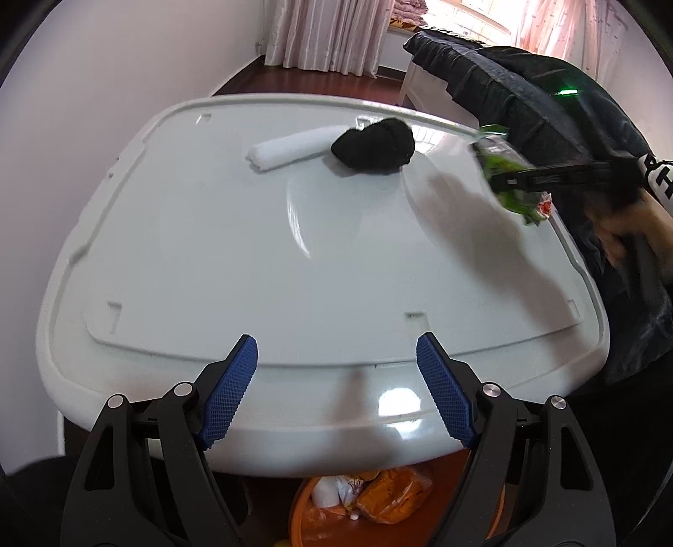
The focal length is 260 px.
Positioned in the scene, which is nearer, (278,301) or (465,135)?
(278,301)

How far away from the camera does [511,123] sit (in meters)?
0.41

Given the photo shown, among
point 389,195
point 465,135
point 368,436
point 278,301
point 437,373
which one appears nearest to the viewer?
point 437,373

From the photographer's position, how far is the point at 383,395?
146 mm

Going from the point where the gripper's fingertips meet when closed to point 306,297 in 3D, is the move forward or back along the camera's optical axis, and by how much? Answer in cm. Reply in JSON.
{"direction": "forward", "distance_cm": 4.3}

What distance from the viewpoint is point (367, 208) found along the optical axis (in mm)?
230

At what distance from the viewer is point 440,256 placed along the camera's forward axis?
21.3 cm

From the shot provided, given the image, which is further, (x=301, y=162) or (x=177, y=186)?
(x=301, y=162)

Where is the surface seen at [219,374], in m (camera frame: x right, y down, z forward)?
(-0.044, 0.037, 0.083)

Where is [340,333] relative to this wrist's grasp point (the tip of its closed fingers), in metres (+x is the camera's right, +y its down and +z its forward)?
(0.002, 0.003, 0.033)

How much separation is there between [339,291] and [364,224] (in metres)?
0.07

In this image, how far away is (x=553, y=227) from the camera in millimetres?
289

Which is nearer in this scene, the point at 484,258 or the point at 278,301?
the point at 278,301

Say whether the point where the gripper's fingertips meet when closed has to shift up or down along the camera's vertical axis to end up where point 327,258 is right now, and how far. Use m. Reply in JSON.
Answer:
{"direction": "up", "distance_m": 0.046}

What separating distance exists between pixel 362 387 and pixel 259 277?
10.1cm

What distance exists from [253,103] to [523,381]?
47.5cm

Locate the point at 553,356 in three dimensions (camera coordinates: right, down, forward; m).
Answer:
(0.208, 0.080, 0.176)

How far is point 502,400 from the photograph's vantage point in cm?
6.6

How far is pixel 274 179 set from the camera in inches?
9.10

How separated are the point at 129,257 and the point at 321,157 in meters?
0.21

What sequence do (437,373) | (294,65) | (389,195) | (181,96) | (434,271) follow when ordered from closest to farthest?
(437,373) → (434,271) → (389,195) → (181,96) → (294,65)

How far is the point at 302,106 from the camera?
32.4 centimetres

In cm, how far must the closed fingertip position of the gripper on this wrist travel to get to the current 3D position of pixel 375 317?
5.0

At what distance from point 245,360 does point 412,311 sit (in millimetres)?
122

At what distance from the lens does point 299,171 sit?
0.24 metres

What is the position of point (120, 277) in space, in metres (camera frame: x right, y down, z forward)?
(-0.173, 0.003, 0.151)

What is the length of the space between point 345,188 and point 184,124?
256 mm
